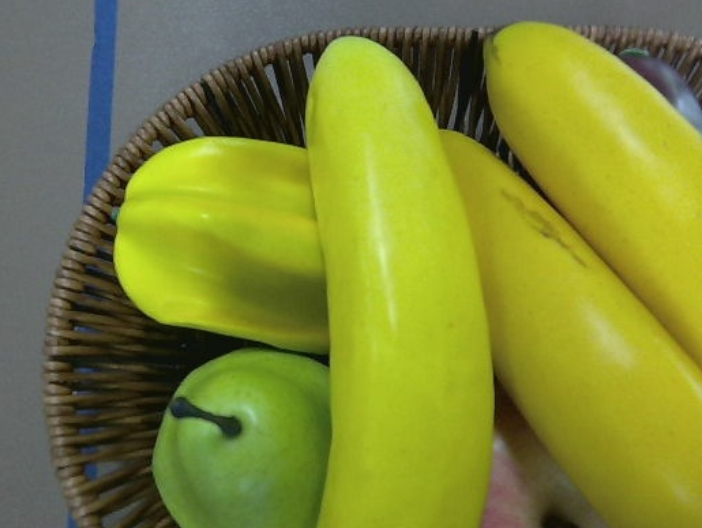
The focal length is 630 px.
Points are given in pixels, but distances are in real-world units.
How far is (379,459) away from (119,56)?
0.22 metres

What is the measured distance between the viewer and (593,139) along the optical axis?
16.4 centimetres

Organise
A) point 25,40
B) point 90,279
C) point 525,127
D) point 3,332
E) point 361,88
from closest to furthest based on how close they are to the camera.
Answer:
point 361,88 → point 525,127 → point 90,279 → point 3,332 → point 25,40

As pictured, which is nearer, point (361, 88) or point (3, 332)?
point (361, 88)

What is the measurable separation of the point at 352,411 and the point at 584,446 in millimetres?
53

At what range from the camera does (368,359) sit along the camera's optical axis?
134 millimetres

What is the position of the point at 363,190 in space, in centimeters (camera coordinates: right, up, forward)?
(0.3, 1.7, 14.5)

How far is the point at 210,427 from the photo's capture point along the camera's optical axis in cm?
16.3

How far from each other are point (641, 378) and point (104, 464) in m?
0.17

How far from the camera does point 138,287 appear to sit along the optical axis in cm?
19.1

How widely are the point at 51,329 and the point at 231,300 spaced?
63 millimetres

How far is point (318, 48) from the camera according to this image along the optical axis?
0.23 metres

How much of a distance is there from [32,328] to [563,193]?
202 mm

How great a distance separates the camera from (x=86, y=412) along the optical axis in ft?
0.68

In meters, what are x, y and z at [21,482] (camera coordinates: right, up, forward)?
(-0.125, -0.083, 0.232)

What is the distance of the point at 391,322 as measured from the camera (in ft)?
0.44

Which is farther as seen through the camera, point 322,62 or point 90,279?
point 90,279

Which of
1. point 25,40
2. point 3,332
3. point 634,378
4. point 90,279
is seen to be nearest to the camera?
point 634,378

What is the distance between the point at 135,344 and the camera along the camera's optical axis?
22.3 cm

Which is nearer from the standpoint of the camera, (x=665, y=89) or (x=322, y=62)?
(x=322, y=62)

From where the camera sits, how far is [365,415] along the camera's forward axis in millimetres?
132

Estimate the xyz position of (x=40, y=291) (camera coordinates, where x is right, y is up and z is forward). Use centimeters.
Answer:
(-12.5, -1.1, 24.6)

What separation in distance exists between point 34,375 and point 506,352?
184 millimetres
